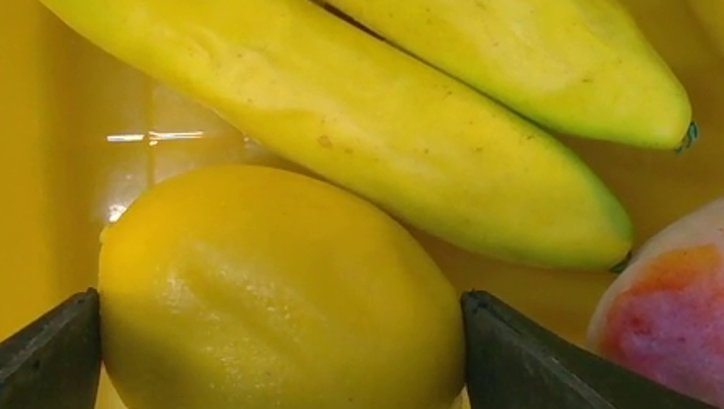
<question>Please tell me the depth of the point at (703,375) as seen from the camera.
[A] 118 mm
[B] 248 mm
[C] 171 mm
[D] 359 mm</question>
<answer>[A]</answer>
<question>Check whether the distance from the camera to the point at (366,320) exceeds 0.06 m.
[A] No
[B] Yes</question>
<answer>[B]</answer>
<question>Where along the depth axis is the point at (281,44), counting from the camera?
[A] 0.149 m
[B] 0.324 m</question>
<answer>[A]</answer>
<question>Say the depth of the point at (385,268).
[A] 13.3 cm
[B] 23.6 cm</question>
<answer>[A]</answer>
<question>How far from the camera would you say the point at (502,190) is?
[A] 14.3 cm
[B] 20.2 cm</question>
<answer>[A]</answer>
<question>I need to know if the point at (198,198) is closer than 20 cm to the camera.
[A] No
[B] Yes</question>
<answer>[B]</answer>
